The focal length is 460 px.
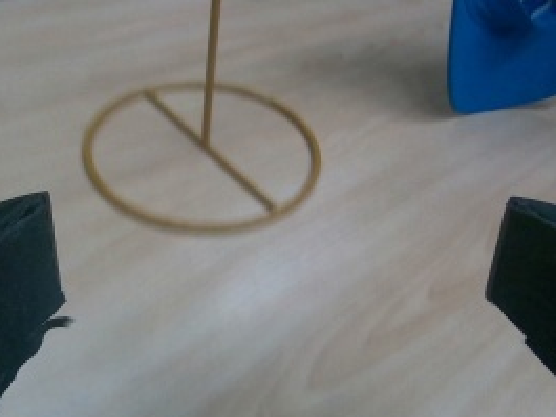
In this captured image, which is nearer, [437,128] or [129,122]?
[129,122]

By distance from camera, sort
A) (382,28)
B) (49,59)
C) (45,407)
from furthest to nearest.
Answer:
(382,28)
(49,59)
(45,407)

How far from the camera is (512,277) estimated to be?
3.61 inches

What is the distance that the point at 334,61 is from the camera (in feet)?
1.423

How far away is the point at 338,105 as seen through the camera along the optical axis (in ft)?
1.241

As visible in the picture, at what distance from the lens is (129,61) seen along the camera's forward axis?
1.244 ft

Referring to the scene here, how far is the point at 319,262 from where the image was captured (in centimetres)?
25.7

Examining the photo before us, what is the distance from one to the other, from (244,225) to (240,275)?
3.4cm

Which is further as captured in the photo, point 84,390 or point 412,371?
point 412,371

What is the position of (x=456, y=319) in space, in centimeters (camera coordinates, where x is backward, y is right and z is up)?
(-24.6, 9.1, -5.7)

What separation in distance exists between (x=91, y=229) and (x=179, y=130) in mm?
106

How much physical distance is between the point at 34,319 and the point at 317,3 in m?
0.533

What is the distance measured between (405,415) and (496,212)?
0.538 ft

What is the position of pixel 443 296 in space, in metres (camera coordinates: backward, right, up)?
(-0.255, 0.088, -0.047)

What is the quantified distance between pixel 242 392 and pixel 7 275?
0.150 meters

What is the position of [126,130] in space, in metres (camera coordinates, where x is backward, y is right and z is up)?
(-0.311, -0.107, 0.055)

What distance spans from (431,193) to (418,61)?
19.9 centimetres

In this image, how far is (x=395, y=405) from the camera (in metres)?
0.207

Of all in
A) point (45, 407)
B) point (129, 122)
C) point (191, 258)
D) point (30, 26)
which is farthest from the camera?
point (30, 26)

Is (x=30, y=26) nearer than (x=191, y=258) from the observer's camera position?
No

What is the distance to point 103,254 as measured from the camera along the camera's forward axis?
0.235 metres

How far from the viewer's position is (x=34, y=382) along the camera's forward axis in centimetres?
18.4

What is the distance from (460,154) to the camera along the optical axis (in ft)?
1.167
